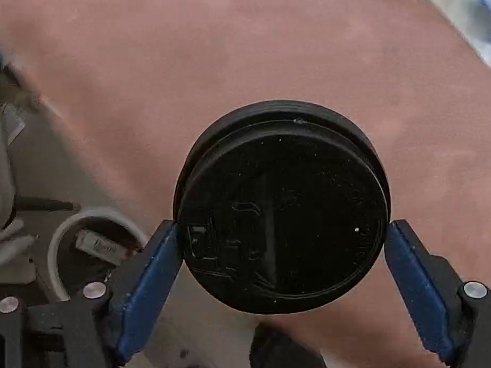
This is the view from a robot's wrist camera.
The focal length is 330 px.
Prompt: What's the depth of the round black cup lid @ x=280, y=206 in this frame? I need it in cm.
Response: 10.5 cm

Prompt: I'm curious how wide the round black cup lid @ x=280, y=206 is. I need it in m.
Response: 0.075 m

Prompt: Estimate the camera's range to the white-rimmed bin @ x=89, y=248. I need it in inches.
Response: 22.9 in

